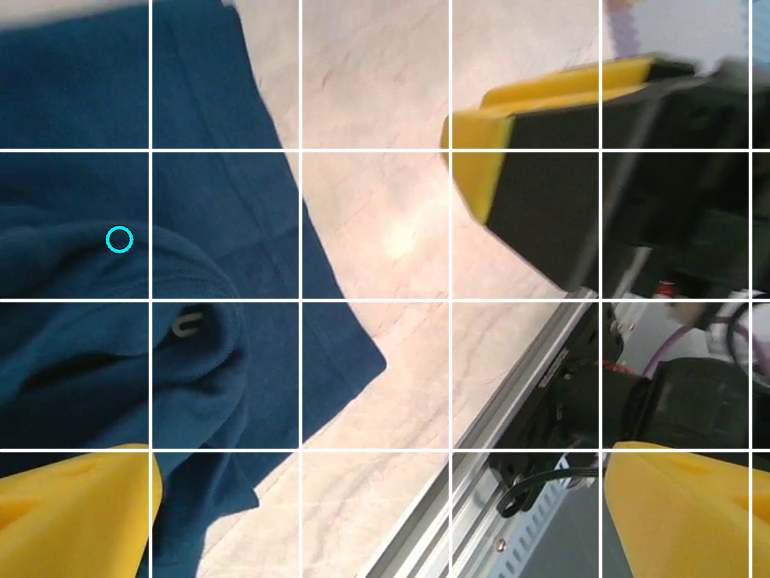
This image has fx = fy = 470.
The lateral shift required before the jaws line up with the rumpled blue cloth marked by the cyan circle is 7.6 centimetres to the left.
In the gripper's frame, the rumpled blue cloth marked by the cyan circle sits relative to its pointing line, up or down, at 2.5 centimetres up.
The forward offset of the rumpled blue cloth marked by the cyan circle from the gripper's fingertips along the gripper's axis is 6.2 centimetres.
